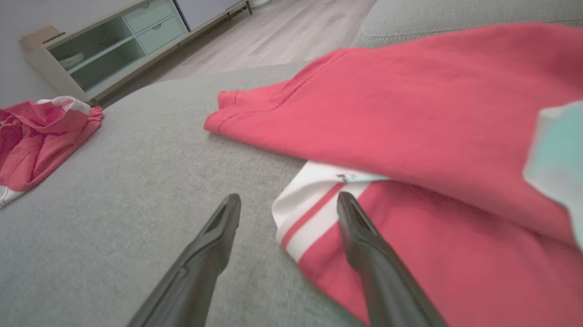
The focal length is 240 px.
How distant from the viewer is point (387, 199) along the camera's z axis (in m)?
0.102

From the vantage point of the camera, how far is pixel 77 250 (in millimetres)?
154

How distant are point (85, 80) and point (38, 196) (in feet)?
6.234

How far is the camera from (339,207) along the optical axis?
98 mm

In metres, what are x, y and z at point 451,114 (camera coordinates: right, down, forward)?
(0.070, -0.021, 0.108)

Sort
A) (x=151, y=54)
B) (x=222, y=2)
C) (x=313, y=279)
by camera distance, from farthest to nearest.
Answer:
1. (x=222, y=2)
2. (x=151, y=54)
3. (x=313, y=279)

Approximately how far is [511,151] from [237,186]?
0.429 ft

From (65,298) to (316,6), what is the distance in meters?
2.516

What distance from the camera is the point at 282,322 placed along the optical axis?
0.087 meters

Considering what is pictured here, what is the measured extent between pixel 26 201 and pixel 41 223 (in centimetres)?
8.0

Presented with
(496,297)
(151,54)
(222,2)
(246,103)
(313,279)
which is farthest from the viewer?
(222,2)

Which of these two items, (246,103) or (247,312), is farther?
(246,103)

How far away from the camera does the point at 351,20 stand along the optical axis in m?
1.597

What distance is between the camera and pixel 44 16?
1473 mm

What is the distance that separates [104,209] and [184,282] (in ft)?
0.535

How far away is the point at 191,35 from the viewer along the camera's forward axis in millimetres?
2162

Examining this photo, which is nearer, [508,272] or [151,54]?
[508,272]

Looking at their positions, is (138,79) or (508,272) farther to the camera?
(138,79)

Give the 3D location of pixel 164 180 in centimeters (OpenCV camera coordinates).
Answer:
(-9.6, 1.3, 17.8)

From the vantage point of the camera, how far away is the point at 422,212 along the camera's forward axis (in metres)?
0.095

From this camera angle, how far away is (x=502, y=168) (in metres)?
0.086

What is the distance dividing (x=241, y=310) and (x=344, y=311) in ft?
0.138

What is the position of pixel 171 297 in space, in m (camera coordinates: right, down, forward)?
(-0.031, 0.034, 0.058)
